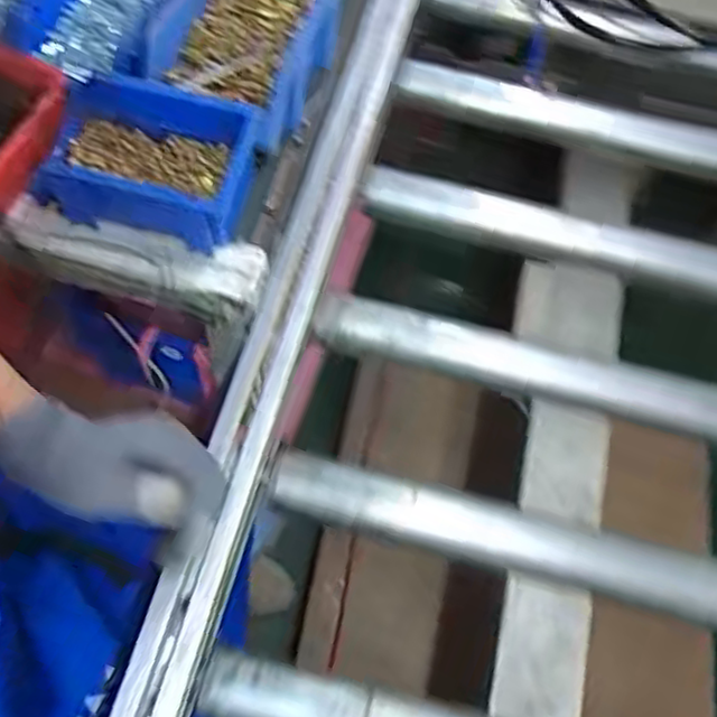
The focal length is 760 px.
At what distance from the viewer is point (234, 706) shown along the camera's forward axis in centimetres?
50.0

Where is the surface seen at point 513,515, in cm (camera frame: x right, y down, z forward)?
(11.8, 12.0, 57.6)

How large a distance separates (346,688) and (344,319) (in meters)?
0.29

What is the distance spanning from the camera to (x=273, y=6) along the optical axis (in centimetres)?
66.6

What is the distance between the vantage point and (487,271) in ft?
4.64

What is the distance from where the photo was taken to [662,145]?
771 mm

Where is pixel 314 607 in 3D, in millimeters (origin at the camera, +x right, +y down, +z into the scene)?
(-63, 355, 1077)

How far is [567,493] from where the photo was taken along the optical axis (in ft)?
2.65

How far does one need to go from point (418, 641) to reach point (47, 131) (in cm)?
76.1

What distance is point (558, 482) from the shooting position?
816 millimetres

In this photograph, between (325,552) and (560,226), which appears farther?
(325,552)

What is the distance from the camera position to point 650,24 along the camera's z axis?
32.05 inches

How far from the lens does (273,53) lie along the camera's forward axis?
644 mm

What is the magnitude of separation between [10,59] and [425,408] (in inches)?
25.24

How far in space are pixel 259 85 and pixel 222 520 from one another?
354mm

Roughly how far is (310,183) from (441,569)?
58.4 centimetres

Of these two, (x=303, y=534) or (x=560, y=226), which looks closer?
(x=560, y=226)

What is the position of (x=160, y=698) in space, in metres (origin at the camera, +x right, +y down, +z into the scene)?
(-0.127, 0.219, 0.487)

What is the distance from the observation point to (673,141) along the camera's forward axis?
0.77 meters

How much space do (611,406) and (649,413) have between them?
0.03m

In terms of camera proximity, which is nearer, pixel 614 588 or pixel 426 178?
pixel 614 588

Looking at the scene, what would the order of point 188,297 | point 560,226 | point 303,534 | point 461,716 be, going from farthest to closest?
point 303,534, point 560,226, point 188,297, point 461,716

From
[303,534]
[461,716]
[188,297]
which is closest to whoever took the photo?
[461,716]
